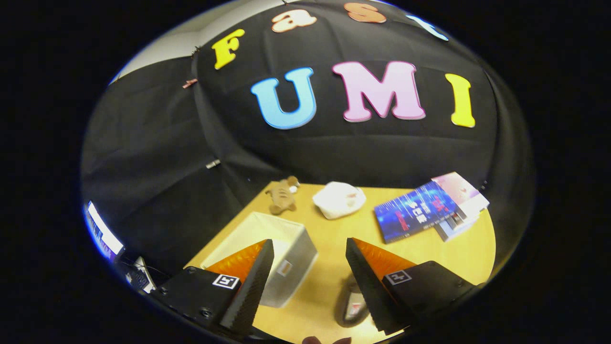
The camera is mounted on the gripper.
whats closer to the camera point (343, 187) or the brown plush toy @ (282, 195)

point (343, 187)

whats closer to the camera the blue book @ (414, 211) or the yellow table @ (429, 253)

yellow table

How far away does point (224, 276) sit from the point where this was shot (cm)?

6.8

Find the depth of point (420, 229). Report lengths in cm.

36.1

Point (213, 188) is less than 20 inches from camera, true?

No.

